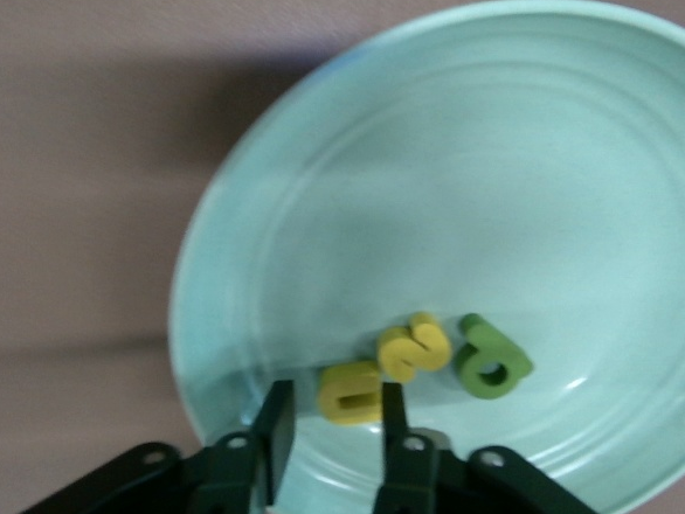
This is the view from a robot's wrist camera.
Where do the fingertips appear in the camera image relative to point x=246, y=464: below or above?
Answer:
Above.
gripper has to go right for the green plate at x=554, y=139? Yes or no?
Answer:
Yes.
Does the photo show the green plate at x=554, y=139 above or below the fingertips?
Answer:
Above.
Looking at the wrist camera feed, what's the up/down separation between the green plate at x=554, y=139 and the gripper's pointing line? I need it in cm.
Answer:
9.5 cm up.
